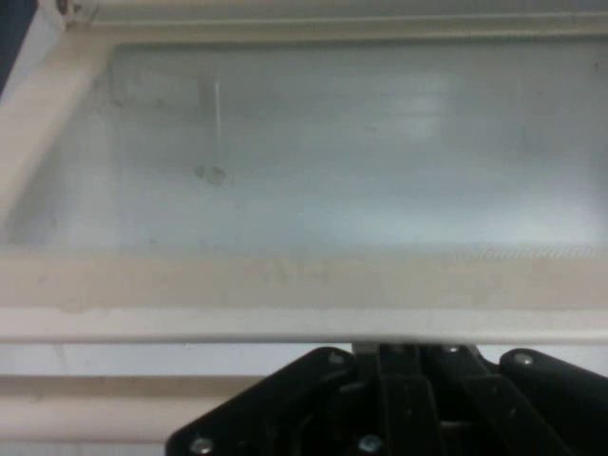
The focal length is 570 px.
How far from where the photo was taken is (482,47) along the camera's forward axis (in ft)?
1.178

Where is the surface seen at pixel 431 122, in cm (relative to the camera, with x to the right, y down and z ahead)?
(7.6, -6.3, 34.3)

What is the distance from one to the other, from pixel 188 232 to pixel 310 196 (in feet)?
0.238

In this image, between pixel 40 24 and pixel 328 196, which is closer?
pixel 328 196

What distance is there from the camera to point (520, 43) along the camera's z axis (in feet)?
1.177

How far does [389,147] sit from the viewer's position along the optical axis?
0.339m

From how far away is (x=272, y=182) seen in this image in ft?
1.099

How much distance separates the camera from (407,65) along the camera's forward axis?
0.358 m

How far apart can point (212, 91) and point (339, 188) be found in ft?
0.335

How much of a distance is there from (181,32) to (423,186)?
0.183 metres

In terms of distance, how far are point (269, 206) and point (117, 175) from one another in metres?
0.093

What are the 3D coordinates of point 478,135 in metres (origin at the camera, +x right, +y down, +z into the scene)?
(0.102, -0.054, 0.339)

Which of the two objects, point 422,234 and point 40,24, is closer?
point 422,234

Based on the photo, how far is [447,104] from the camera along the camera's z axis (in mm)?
347

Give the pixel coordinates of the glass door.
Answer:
[313, 161]

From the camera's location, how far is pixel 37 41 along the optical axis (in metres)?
0.390

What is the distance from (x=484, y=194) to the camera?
327 mm
